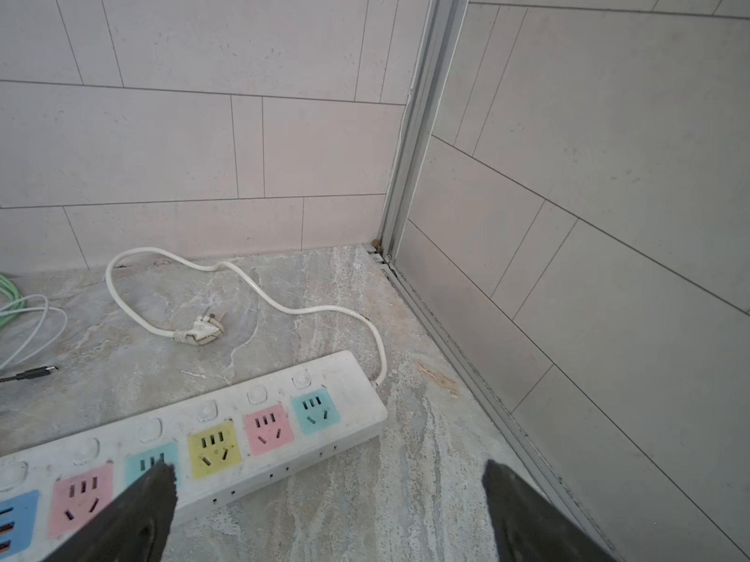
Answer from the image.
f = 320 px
lateral correction for the pastel power strip seen at 235,438 - Left
gripper advance to level with the pastel power strip seen at 235,438 - 0.121 m
